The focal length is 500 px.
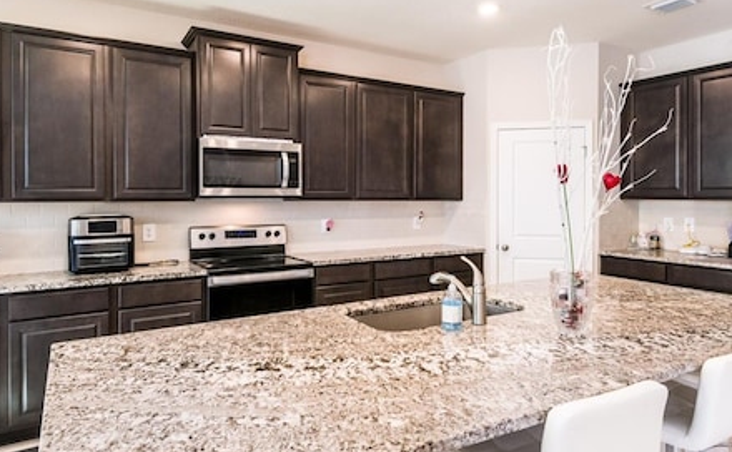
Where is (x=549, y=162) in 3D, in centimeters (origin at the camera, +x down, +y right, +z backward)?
(-55, 160, -426)

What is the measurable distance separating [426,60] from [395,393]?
4182mm

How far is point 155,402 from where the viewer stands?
3.90 feet

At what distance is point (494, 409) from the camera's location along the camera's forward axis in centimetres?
113

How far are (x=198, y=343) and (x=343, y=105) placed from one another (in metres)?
2.84

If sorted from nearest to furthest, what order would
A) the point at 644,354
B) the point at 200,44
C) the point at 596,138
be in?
the point at 644,354 → the point at 200,44 → the point at 596,138

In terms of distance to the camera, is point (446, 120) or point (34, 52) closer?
point (34, 52)

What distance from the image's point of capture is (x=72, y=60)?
3.15 meters

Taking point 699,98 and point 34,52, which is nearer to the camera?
point 34,52

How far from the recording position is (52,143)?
3113 mm

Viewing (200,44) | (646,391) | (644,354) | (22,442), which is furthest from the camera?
(200,44)

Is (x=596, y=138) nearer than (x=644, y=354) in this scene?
No

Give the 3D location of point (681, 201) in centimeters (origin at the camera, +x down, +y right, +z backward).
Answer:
(-21, 279, -428)

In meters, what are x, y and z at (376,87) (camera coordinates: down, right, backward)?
(-1.19, 0.10, -4.28)

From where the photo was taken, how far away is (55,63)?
3.11m

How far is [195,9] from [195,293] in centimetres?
201

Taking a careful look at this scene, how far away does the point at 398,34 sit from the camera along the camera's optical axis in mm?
4073

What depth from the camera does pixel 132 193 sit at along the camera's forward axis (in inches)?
132

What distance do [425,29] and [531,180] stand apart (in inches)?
62.0

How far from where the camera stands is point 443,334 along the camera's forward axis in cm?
176

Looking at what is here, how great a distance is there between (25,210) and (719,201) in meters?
5.15

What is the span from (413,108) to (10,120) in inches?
115

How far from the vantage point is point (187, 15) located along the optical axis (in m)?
3.73
